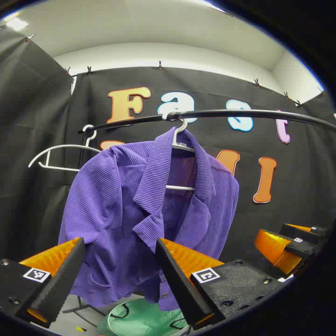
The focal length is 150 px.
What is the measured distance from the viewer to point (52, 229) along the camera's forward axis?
2.121 ft

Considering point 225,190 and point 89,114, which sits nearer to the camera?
point 225,190

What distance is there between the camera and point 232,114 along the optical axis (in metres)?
0.283

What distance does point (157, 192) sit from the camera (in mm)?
276

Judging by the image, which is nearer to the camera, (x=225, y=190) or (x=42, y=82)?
(x=225, y=190)

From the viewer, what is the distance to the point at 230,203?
0.347 m

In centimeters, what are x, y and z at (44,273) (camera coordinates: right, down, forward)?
(-6.6, 7.6, 4.4)

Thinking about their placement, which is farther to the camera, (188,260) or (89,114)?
(89,114)

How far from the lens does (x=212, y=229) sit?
1.068 ft

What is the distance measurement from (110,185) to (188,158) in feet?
0.643

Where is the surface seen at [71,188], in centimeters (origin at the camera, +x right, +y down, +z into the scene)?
(-18.3, 4.6, 24.1)

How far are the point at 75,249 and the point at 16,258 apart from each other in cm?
82.2

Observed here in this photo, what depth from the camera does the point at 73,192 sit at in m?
0.238

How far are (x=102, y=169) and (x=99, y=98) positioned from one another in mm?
874

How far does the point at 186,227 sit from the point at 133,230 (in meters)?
0.116

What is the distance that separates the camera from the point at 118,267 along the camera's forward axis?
28.1 cm

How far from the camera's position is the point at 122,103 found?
32.72 inches
